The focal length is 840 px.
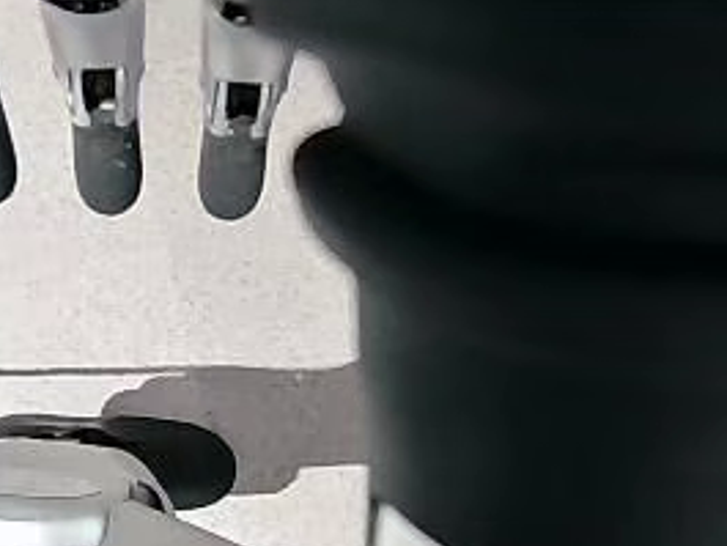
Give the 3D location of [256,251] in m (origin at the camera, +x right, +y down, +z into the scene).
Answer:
(-0.082, -0.018, 0.664)

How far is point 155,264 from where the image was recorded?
0.629 metres

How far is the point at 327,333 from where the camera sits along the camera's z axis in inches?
26.75

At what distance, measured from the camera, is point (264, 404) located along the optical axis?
656mm

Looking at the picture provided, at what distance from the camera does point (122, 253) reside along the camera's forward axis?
61.9 cm

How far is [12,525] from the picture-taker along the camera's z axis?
0.259 meters

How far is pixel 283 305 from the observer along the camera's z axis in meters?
0.670

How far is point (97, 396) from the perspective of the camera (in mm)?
601

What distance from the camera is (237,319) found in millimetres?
654

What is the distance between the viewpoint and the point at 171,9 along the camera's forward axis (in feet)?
2.155
